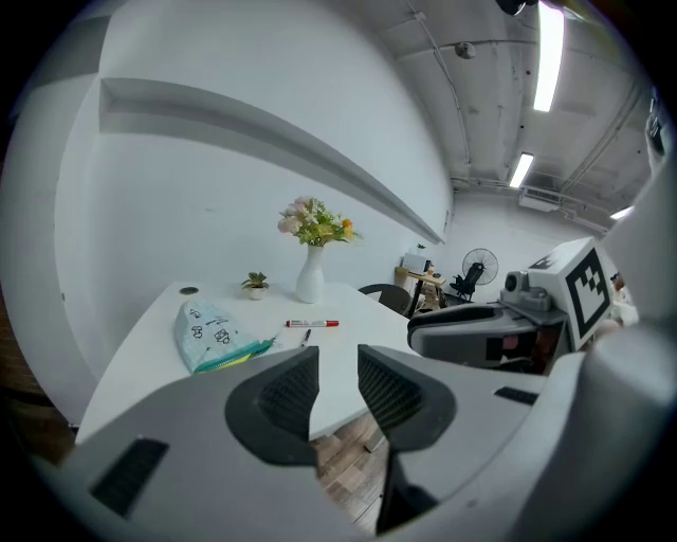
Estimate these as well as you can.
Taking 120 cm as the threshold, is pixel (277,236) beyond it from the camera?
No.
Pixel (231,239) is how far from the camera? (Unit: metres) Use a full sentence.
Relative to the camera, pixel (231,239) sits at a depth of 0.638 m.
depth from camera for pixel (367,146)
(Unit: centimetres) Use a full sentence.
From the viewpoint of this photo, pixel (367,146) is 89.4 cm away.
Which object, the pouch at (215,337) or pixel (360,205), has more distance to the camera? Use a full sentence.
Depth comparison of the pouch at (215,337) and pixel (360,205): the farther is pixel (360,205).
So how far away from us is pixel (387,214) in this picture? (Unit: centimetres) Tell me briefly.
From the lens, pixel (387,214) is about 156.9 cm away.
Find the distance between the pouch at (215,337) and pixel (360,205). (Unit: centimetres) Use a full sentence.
In the real scene, the pouch at (215,337) and pixel (360,205) are separated by 123.9 cm, point to point.
